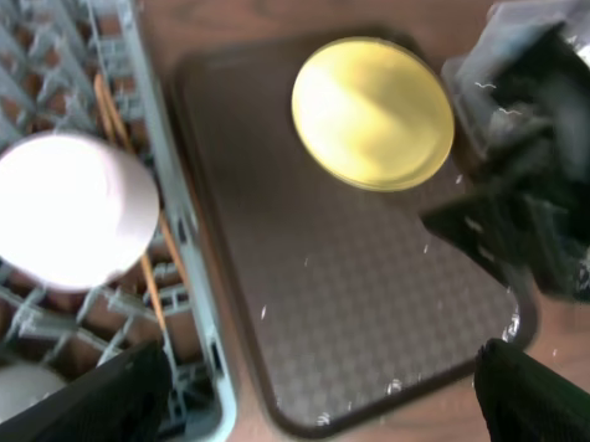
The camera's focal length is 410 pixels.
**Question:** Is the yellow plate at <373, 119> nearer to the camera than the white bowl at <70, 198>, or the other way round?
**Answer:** The white bowl

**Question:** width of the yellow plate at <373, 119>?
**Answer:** 18.8 cm

